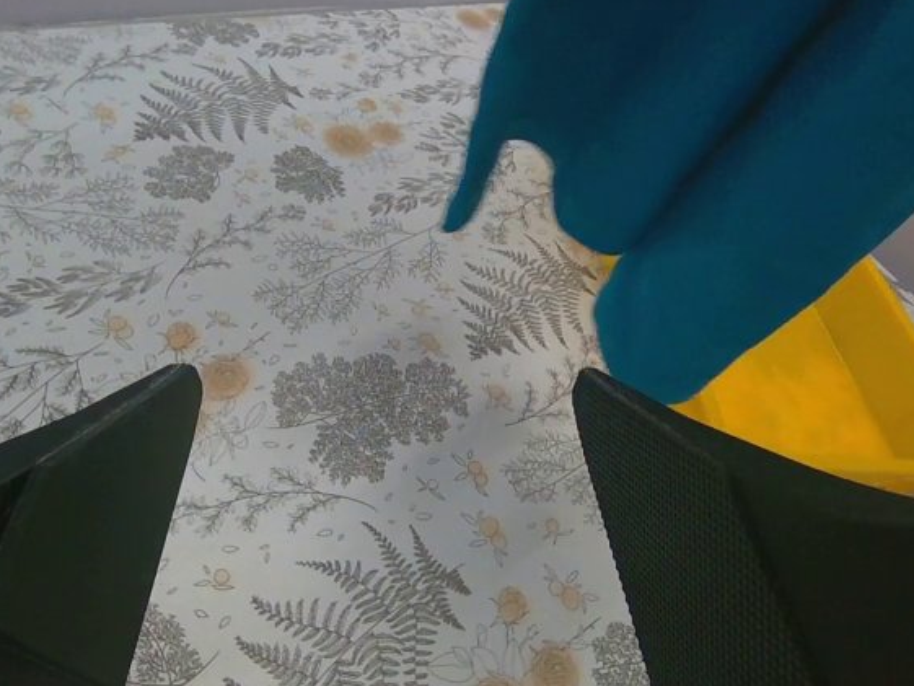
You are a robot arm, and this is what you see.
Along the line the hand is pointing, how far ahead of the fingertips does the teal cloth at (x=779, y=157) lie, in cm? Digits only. 8.4
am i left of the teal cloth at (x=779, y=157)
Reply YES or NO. YES.
